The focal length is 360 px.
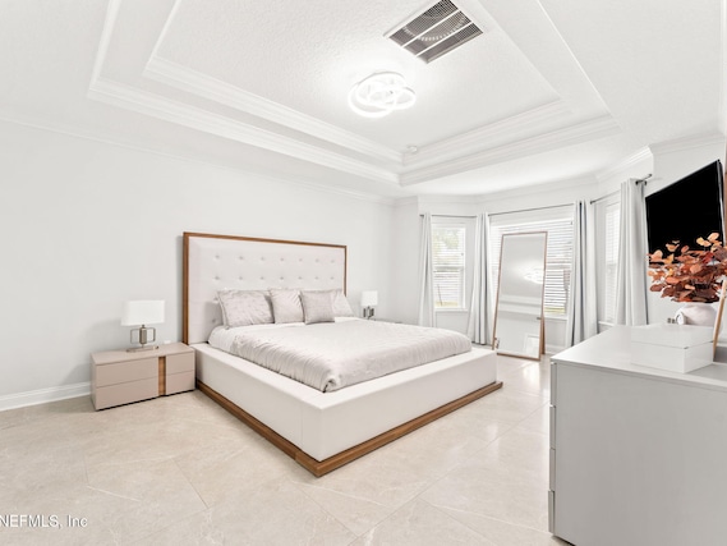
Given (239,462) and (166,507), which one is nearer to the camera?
(166,507)

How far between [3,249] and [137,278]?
1005 mm

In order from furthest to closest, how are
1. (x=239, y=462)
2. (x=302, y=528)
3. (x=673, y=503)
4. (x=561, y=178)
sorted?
(x=561, y=178), (x=239, y=462), (x=302, y=528), (x=673, y=503)

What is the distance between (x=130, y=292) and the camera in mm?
3563

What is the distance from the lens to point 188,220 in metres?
3.94

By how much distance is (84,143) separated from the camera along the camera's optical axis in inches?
129

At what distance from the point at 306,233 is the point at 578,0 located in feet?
12.6

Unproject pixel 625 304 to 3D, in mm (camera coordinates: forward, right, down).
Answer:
(4014, 2867, 348)

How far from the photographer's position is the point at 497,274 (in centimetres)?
589

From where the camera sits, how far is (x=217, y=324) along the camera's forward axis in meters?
4.06

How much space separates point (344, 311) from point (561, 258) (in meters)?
3.25

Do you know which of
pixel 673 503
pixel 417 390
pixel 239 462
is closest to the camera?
pixel 673 503

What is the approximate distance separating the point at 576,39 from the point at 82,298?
14.2 feet

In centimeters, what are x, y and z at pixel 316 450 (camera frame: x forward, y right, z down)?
(218, -29, 108)

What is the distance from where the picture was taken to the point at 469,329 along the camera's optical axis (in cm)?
607

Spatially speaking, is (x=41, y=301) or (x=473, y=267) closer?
(x=41, y=301)

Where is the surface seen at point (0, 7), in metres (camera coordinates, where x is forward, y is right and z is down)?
(1.85, -1.92, -1.40)

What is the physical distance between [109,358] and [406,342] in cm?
261

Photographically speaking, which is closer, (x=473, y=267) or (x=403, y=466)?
(x=403, y=466)

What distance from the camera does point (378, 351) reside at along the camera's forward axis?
285 cm

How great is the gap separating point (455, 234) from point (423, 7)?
14.3 feet

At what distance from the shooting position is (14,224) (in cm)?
297

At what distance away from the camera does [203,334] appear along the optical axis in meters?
3.95
